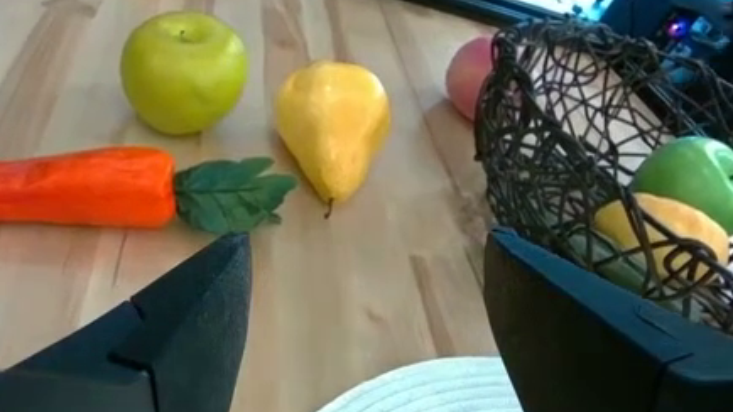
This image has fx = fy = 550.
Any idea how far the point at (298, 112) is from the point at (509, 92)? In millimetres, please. 133 mm
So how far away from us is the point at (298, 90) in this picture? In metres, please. 0.341 m
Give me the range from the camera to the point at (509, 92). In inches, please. 13.6 in
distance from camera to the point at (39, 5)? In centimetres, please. 38.8 cm
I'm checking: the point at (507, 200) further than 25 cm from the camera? Yes
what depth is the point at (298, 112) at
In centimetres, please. 33.9 cm
